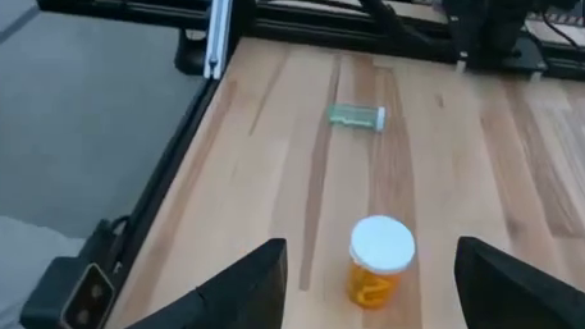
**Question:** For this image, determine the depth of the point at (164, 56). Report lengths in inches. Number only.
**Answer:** 82.8

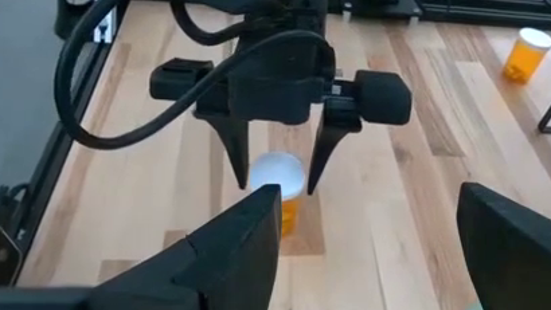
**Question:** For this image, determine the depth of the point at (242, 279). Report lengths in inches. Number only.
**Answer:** 3.0

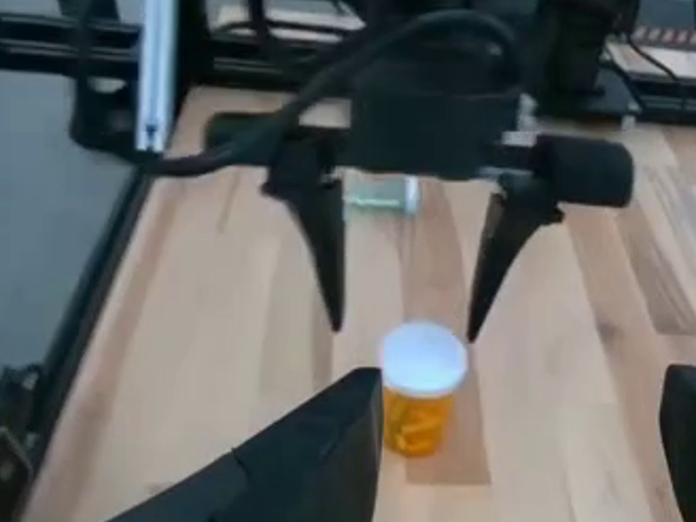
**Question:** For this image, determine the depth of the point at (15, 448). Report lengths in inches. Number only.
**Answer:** 13.6

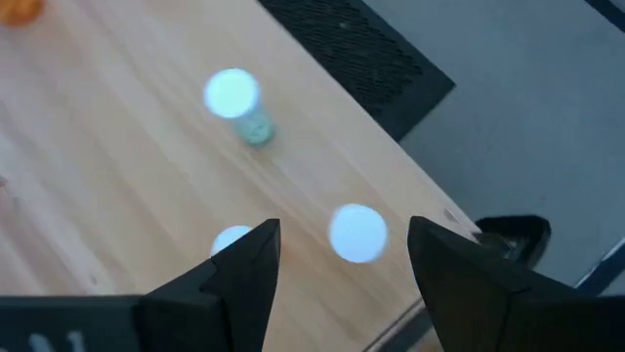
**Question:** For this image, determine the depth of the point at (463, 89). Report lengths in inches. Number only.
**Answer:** 48.7

